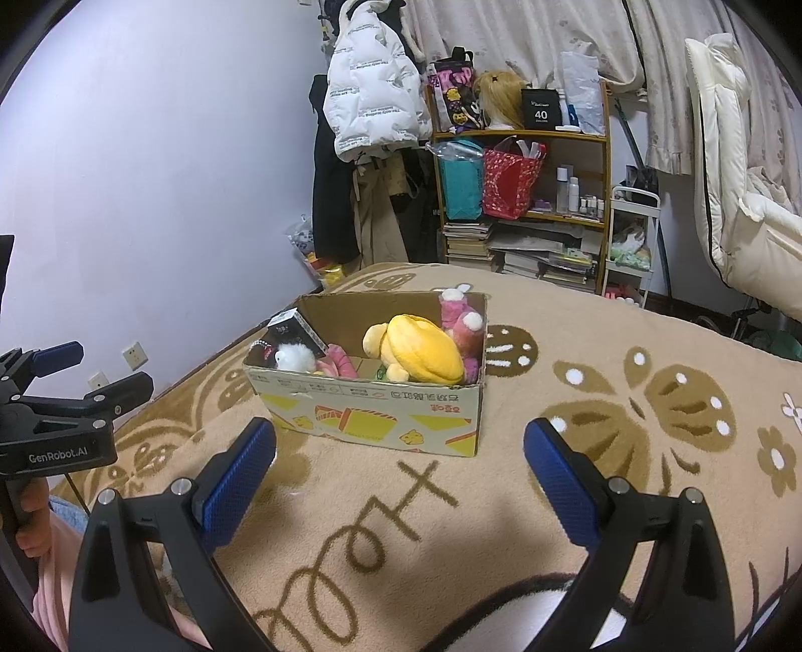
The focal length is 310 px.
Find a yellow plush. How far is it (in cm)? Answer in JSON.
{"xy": [413, 349], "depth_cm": 26.1}
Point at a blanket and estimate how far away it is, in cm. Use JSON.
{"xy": [357, 548], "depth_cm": 22.8}
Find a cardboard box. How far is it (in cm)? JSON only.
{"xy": [424, 417], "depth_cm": 26.7}
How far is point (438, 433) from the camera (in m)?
0.28
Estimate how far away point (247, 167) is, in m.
1.05
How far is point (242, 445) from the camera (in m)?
0.08
